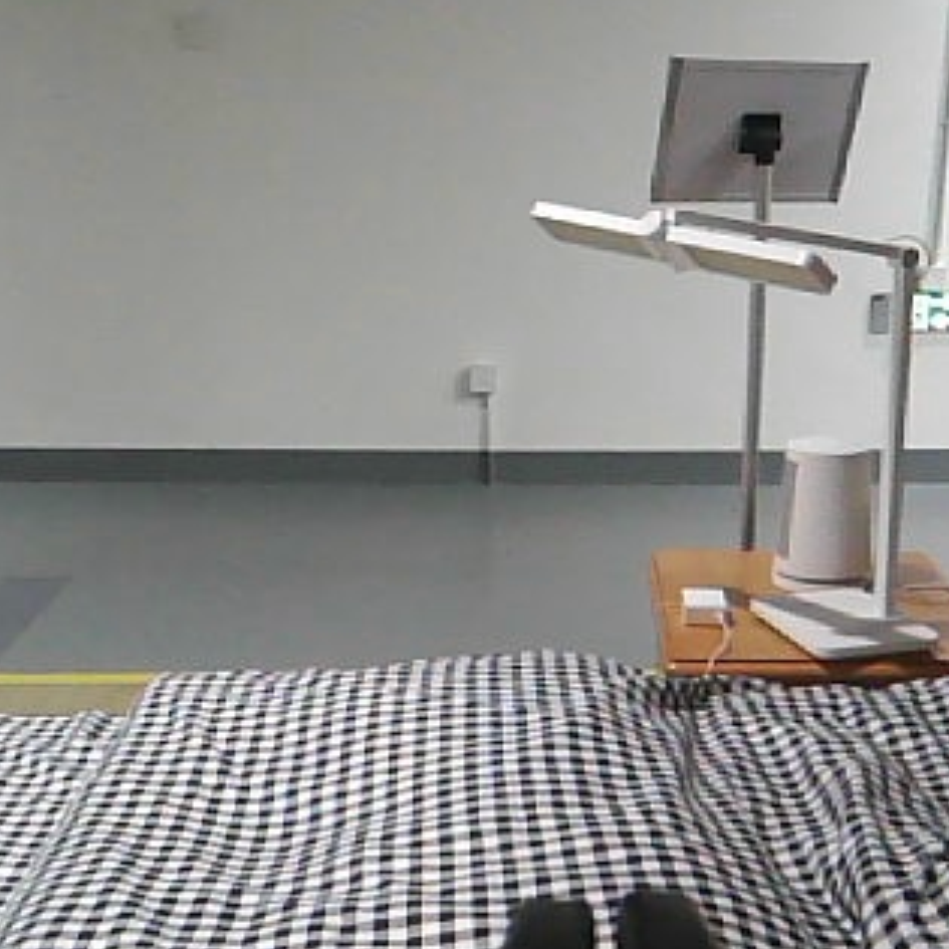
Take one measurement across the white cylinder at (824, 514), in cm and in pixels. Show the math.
Real size ≈ 18.7 cm
Opposite edges: (823, 584), (827, 439)
Size in the image = √((827 - 823)² + (584 - 439)²) = 145 px
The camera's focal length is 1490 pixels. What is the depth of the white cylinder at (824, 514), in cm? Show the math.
Distance = focal length · real size / size in the image = 1490 · 18.7 / 145 = 192.2 cm
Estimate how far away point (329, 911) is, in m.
0.98
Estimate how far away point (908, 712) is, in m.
1.43
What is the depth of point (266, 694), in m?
1.38
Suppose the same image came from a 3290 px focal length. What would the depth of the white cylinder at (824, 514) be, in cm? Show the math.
Distance = focal length · real size / size in the image = 3290 · 18.7 / 145 = 424.3 cm
